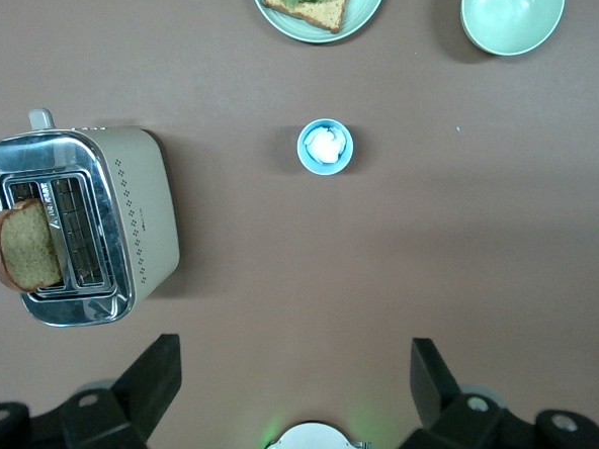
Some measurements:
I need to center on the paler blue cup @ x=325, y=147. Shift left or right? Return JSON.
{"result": "right"}
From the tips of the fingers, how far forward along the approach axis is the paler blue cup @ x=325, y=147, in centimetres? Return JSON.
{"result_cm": 43.3}
